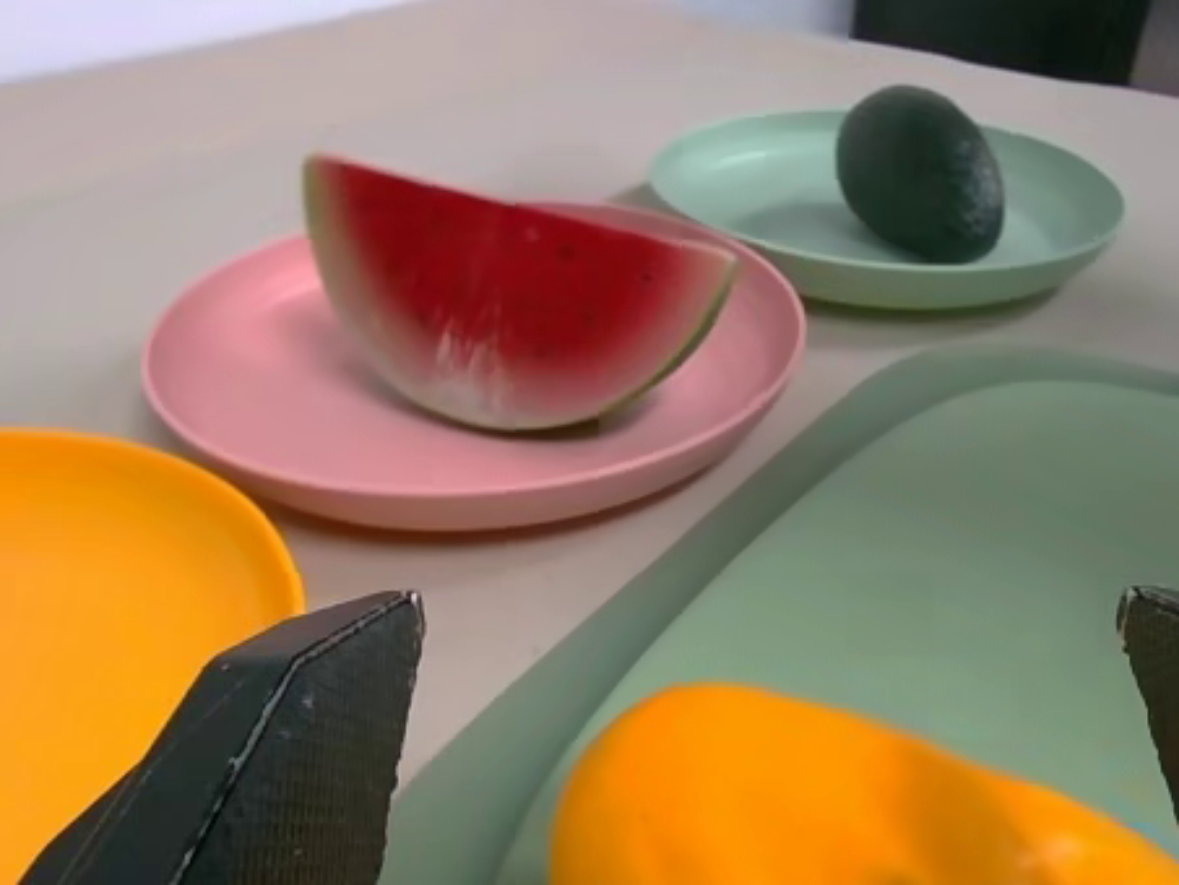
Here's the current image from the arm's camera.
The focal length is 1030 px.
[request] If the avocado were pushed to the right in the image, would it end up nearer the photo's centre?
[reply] no
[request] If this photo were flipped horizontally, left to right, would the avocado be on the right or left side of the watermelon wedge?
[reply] left
